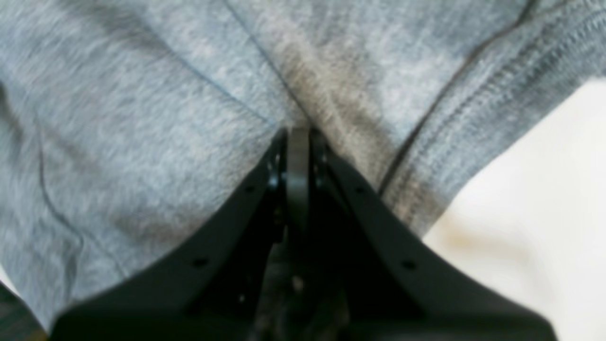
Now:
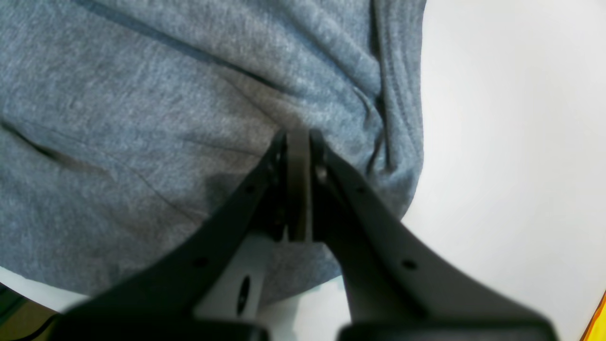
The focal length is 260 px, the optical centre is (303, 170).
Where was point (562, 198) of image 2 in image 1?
out of view
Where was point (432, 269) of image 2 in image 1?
on the gripper
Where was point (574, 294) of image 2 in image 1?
out of view
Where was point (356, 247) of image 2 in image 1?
on the gripper
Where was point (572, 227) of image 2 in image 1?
out of view
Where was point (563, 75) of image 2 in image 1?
out of view
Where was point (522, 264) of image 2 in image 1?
out of view
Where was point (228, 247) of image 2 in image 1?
on the gripper
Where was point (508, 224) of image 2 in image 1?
out of view
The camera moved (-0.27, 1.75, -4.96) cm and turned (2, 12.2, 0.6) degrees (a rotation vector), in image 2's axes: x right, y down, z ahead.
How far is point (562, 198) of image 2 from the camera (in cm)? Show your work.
Match in image 1: out of view, so can't triangulate
Depth ≈ 20.1 cm
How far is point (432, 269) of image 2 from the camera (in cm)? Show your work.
Match in image 1: it moves with the camera, so can't triangulate
Depth ≈ 5.6 cm
